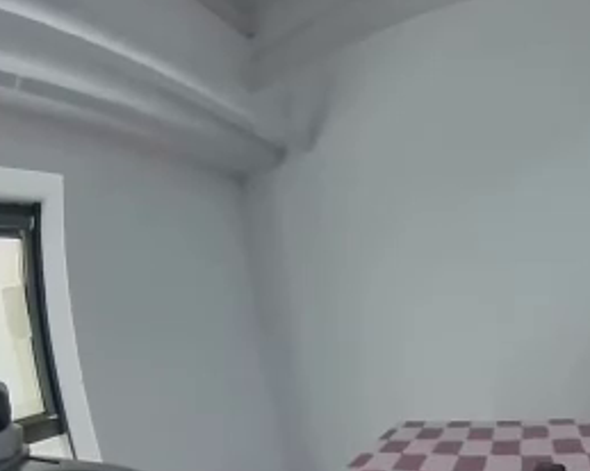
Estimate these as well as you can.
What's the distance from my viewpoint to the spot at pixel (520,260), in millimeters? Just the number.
1213
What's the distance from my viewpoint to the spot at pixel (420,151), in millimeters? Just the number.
1514
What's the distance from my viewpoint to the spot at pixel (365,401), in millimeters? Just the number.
1478
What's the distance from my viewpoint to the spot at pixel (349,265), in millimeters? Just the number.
1634
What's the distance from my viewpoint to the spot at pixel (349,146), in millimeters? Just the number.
1720
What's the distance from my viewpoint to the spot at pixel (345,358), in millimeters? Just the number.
1577
